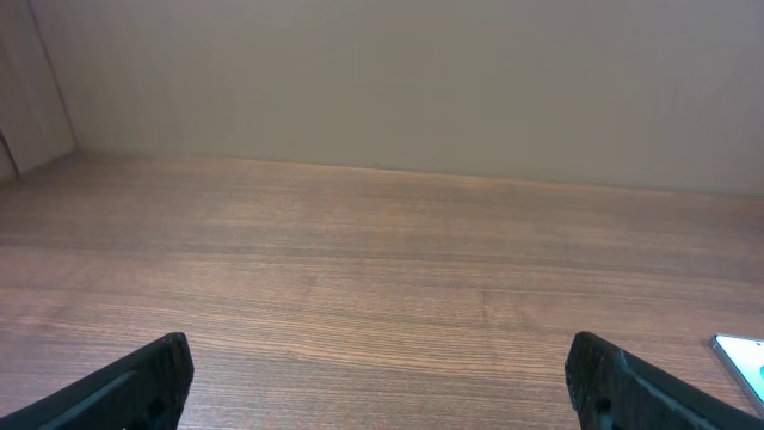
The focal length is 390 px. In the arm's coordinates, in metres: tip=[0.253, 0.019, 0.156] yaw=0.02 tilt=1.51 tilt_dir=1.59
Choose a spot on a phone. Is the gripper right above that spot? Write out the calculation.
Phone: at (738, 350)
Spot straight below the gripper: below the image
Error right in the image: about 0.315 m
Error up in the image: about 0.165 m
Image right, in the arm's axes = (cos(yaw), sin(yaw)) = (cos(0.02), sin(0.02)) = (1.000, 0.020)
Image up, in the arm's axes = (-sin(yaw), cos(yaw)) = (-0.020, 1.000)
Move = error right * image right + error up * image up = 0.315 * (1.000, 0.020) + 0.165 * (-0.020, 1.000) = (0.312, 0.171) m
Target = tip + move = (0.253, 0.019) + (0.312, 0.171) = (0.565, 0.190) m
Distance to move = sqrt(0.312^2 + 0.171^2) = 0.356 m
Lined up (within 0.02 m)? 0.356 >= 0.02, so no
